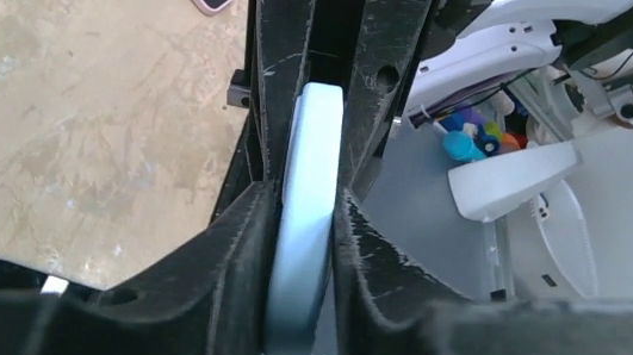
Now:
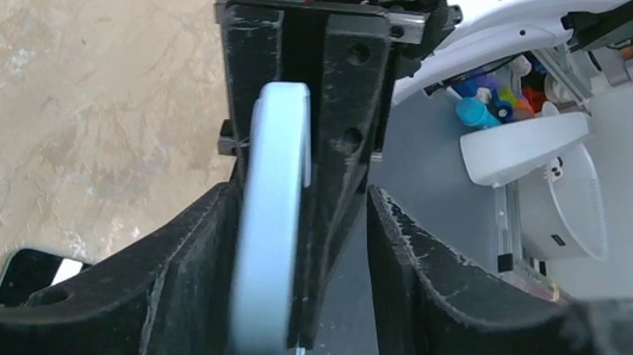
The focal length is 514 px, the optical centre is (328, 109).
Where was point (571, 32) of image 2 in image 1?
[560, 49]
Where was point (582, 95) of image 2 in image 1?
[563, 137]
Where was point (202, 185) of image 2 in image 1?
[188, 204]
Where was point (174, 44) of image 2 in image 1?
[163, 62]
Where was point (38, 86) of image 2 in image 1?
[21, 94]
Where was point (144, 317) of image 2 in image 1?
on the gripper
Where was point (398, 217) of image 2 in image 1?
on the gripper
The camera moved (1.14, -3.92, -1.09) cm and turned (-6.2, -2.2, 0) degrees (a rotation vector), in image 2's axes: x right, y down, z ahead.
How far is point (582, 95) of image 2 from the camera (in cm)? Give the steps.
Match in image 1: (563, 137)
Lens distortion: small
Without the rotation = (563, 137) rotated by (6.2, 2.2, 0) degrees = (587, 81)
Shift in y = 81 − 95 = -14 px
Pixels from centre = 81 − 109 = -28 px
Depth = (focal length × move down − pixels from centre × move ahead) ÷ shift = (514 × (-3.92) − (-28) × (-1.09)) ÷ (-14) = (-2014.88 − 30.52) ÷ (-14) = -2045.4 ÷ (-14) = 146.1 cm
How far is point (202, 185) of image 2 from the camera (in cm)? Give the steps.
Match in image 1: (188, 204)
Lens distortion: small
Without the rotation = (188, 204) rotated by (6.2, 2.2, 0) degrees = (211, 147)
Shift in y = 147 − 185 = -38 px
Pixels from centre = 147 − 109 = 38 px
Depth = (focal length × move down − pixels from centre × move ahead) ÷ shift = (514 × (-3.92) − 38 × (-1.09)) ÷ (-38) = (-2014.88 − (-41.42)) ÷ (-38) = -1973.46 ÷ (-38) = 51.9 cm
